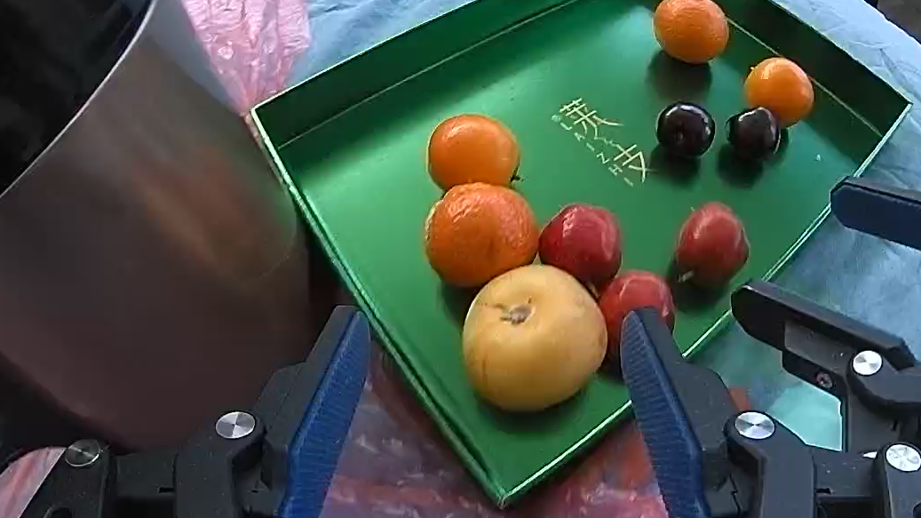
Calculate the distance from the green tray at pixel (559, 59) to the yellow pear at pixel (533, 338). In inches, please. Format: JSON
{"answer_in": 7.6}

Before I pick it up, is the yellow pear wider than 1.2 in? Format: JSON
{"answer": true}

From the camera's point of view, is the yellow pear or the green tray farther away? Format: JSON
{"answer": "green tray"}

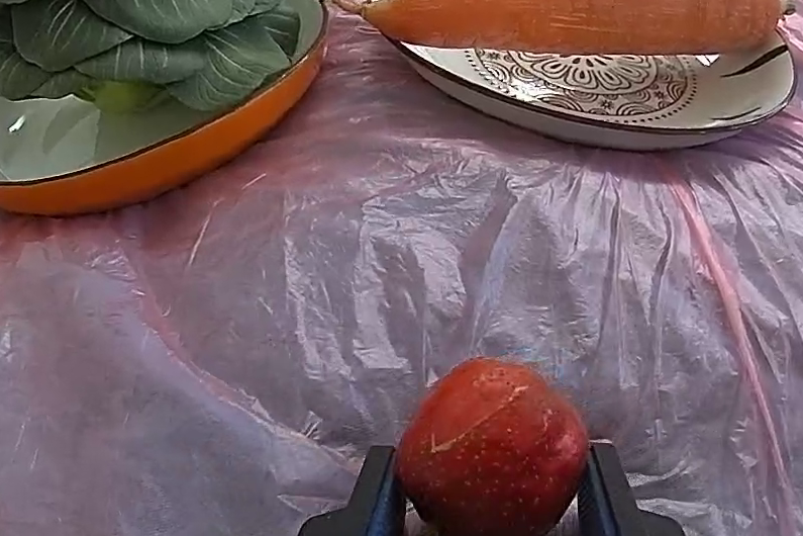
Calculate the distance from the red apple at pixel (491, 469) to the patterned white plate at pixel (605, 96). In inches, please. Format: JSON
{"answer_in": 7.3}

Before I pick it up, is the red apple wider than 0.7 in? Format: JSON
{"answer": true}

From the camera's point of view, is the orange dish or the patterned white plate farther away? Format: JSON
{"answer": "patterned white plate"}

